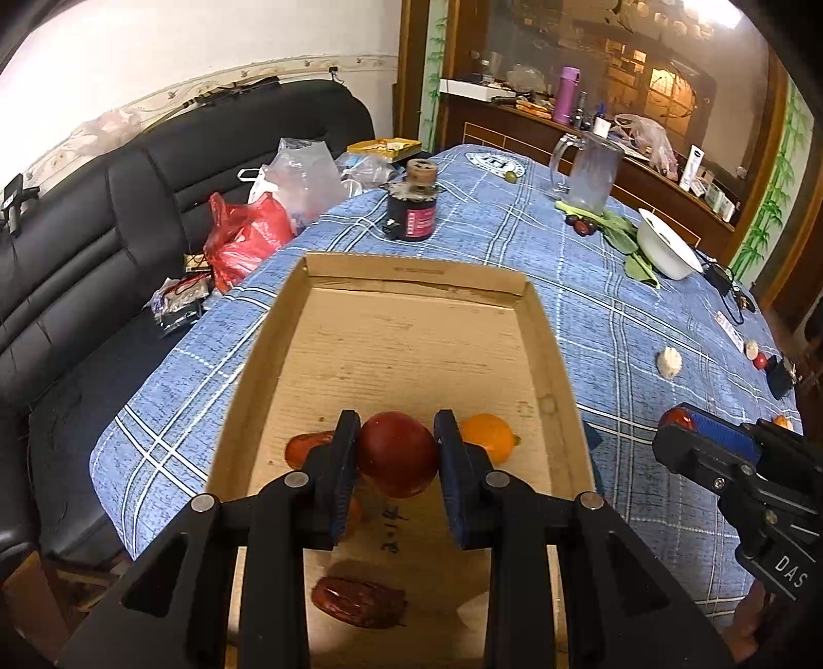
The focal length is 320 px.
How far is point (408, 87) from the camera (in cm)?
112.2
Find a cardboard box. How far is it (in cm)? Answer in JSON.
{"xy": [411, 273], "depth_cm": 27.0}
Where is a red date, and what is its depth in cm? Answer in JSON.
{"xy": [358, 602], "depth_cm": 10.8}
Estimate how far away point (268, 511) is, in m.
0.065
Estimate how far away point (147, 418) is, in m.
0.172
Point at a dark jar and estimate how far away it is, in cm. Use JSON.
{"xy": [413, 209], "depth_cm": 32.1}
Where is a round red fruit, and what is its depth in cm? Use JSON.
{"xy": [398, 452], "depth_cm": 9.9}
